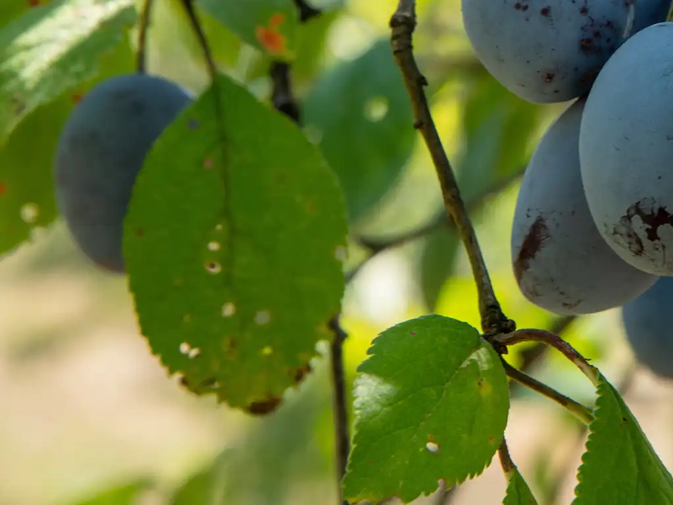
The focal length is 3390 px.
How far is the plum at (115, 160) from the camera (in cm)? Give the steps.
Opposite edges: (165, 77), (93, 262)
Real size ≈ 3.6 cm
Size in pixels = √((165 - 93)² + (262 - 77)²) = 199 px
Distance = focal length × real size / size in pixels = 3390 × 3.6 / 199 = 61.3 cm
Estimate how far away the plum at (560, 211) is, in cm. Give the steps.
Opposite edges: (554, 121), (628, 302)
Real size ≈ 3.1 cm
Size in pixels = √((628 - 554)² + (302 - 121)²) = 196 px
Distance = focal length × real size / size in pixels = 3390 × 3.1 / 196 = 53.6 cm
